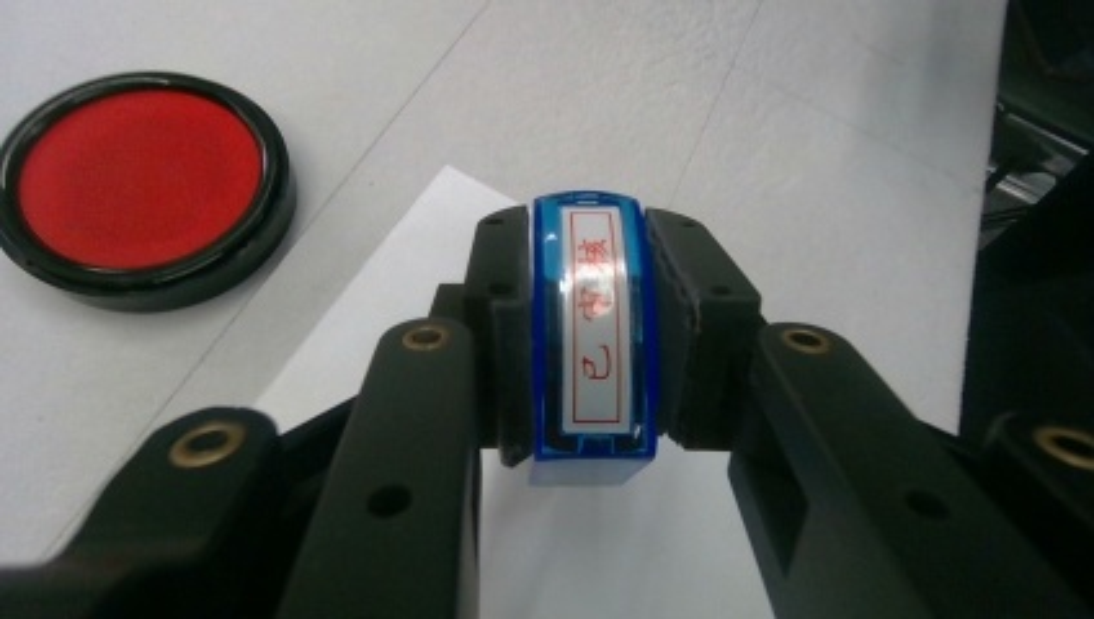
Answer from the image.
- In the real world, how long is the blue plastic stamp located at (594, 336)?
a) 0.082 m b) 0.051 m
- b
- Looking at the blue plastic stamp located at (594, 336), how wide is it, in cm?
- 1.9 cm
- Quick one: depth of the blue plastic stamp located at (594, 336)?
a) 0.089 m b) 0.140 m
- a
